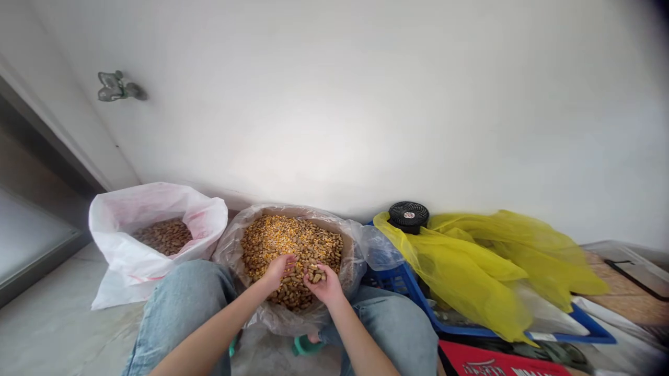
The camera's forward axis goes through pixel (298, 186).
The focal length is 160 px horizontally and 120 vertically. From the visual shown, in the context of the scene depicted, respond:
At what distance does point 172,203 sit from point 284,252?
0.494 meters

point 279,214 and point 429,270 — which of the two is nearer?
point 429,270

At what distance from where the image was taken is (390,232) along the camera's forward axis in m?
0.605

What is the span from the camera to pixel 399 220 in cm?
68.4

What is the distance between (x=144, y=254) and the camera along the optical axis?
0.386 meters

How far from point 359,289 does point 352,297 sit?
0.043 meters

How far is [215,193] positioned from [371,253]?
0.717 m

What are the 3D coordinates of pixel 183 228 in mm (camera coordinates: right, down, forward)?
(-533, 259, 761)

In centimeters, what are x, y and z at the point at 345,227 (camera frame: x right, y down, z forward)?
(20.3, 23.1, 70.6)

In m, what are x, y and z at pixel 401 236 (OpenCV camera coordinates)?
(0.355, 0.229, 0.564)

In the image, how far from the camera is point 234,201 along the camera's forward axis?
78.6 centimetres

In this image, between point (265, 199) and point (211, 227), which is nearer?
point (211, 227)

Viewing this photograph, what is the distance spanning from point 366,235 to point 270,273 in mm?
431

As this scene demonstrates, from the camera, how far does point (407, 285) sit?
505 millimetres

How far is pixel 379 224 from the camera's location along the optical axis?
0.636 m

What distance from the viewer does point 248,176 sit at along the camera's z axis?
70.5 cm

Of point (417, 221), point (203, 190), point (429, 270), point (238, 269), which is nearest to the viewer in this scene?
point (238, 269)

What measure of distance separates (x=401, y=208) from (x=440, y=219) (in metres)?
0.193

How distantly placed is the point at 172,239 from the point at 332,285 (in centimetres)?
70.0

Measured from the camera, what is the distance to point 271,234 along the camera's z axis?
2.220 ft

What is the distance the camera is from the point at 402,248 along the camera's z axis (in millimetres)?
543

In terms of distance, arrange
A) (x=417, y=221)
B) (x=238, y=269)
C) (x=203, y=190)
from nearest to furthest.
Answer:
(x=238, y=269)
(x=417, y=221)
(x=203, y=190)

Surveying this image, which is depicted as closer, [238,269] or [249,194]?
[238,269]
